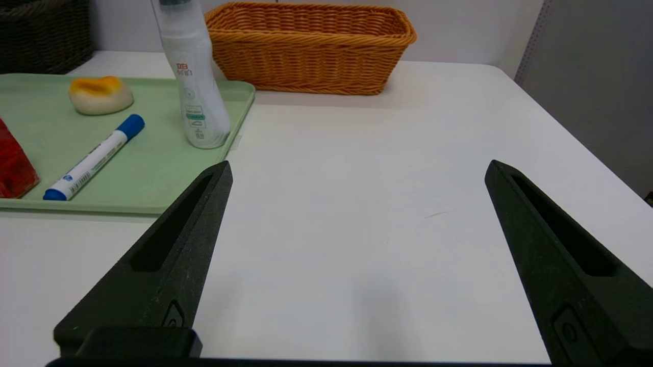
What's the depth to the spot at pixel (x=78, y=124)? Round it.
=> 38 cm, roughly.
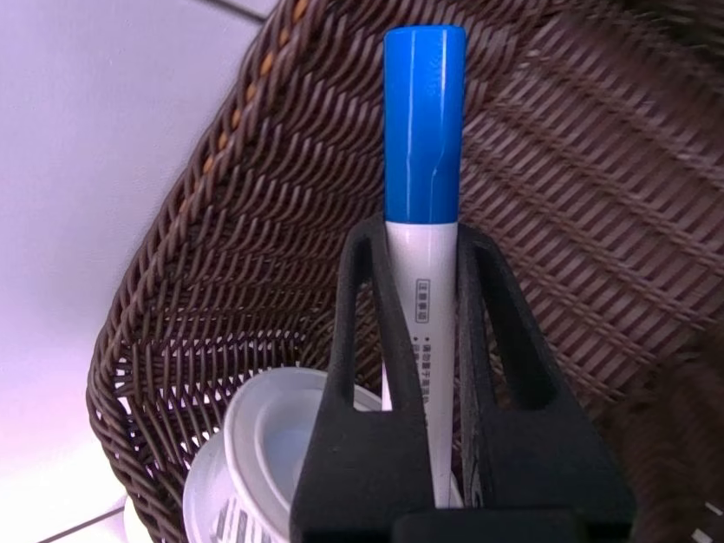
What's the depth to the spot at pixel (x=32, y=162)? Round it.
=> 17 cm, roughly.
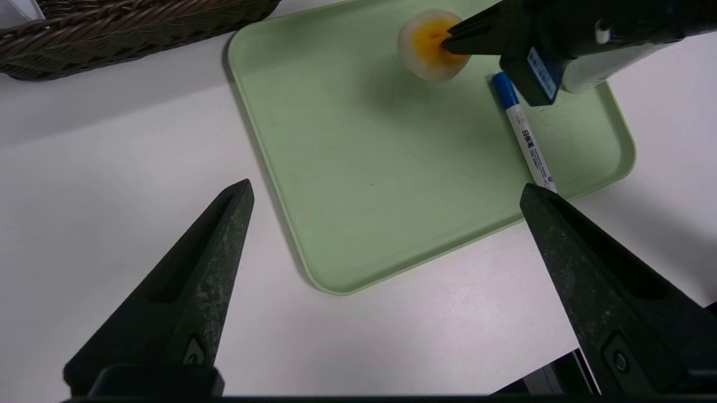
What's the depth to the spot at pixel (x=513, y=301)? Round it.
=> 36 cm, roughly.
